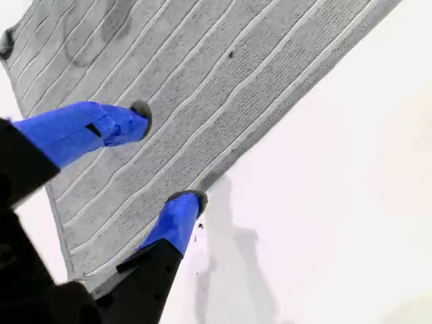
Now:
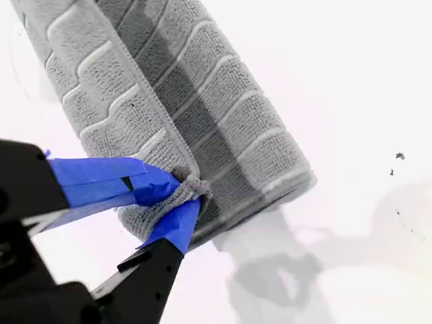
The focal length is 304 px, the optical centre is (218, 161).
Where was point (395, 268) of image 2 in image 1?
out of view
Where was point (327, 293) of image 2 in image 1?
out of view
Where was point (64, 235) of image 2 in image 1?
out of view
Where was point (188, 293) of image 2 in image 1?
out of view
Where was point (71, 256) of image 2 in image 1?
out of view
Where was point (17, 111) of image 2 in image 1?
out of view
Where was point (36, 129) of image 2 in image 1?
out of view
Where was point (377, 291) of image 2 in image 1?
out of view
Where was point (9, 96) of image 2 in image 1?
out of view
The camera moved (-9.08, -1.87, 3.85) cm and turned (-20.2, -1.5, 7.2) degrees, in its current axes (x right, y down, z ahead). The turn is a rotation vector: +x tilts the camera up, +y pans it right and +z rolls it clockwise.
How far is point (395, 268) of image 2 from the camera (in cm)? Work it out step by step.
Match in image 1: out of view, so can't triangulate
Depth by eye ≈ 17.6 cm
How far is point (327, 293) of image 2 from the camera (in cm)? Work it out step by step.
Match in image 1: out of view, so can't triangulate
Depth by eye ≈ 19.8 cm
